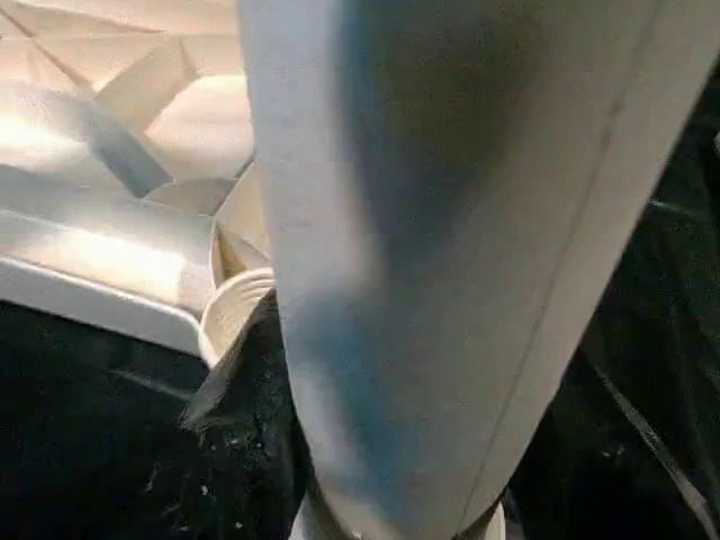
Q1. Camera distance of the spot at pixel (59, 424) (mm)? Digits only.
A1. 196

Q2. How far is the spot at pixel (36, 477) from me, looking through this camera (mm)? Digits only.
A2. 183

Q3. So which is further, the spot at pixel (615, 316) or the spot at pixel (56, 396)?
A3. spot at pixel (615, 316)

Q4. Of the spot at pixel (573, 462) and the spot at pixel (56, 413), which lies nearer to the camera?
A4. spot at pixel (573, 462)

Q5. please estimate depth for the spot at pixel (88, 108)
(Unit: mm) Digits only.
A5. 304

